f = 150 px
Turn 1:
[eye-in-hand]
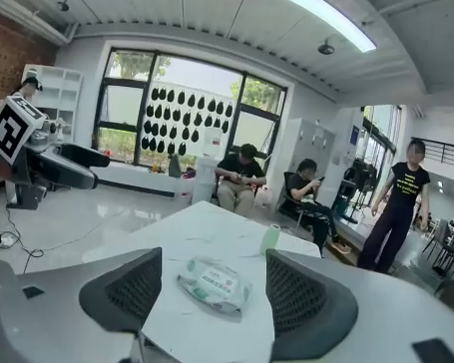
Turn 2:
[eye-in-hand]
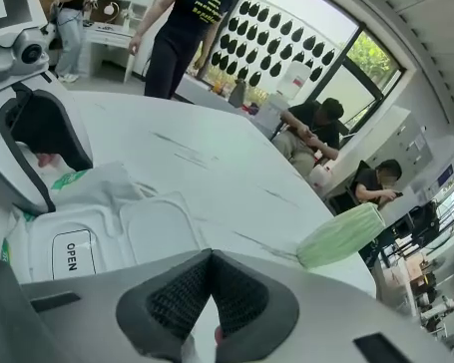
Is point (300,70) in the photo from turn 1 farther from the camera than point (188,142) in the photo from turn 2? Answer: yes
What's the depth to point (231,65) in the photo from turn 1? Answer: approx. 234 cm
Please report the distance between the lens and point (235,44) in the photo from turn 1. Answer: approx. 195 cm
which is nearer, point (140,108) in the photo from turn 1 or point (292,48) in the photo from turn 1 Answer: point (292,48) in the photo from turn 1
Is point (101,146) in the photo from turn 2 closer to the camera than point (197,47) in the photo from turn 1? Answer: yes
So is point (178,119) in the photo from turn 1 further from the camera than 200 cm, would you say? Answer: yes
